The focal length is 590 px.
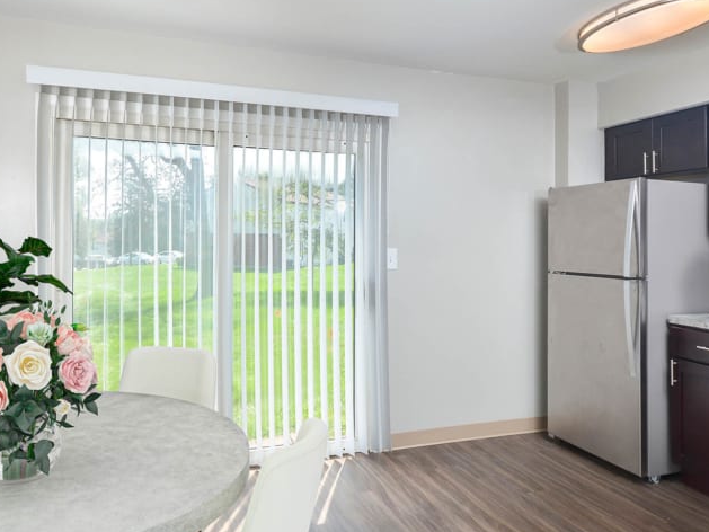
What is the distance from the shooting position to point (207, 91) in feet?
11.2

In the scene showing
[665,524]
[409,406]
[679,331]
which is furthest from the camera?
[409,406]

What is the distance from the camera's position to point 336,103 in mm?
3666

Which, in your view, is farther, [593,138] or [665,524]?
[593,138]

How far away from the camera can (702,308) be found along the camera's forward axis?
3482 millimetres

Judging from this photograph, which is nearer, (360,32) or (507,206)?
(360,32)

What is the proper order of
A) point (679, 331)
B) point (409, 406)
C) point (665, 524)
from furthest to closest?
point (409, 406) > point (679, 331) > point (665, 524)

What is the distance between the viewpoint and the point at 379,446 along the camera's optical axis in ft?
12.5

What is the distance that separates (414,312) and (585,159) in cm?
169

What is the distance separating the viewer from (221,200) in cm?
352

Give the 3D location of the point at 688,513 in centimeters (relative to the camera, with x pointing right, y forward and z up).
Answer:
(169, 291, -125)

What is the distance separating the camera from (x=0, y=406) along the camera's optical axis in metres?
1.30

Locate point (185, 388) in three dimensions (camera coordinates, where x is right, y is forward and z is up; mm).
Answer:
(-700, 2447, -508)

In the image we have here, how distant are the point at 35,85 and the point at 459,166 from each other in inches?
103

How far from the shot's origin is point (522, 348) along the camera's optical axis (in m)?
4.25

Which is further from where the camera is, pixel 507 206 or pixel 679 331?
pixel 507 206

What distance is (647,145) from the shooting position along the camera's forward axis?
3.87m

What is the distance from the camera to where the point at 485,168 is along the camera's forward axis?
164 inches

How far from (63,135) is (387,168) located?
6.26ft

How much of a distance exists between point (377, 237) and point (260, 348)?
102 cm

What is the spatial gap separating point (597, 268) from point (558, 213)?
53 cm

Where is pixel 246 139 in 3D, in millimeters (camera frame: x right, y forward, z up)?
(-652, 3569, 768)

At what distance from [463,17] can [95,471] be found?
2716mm
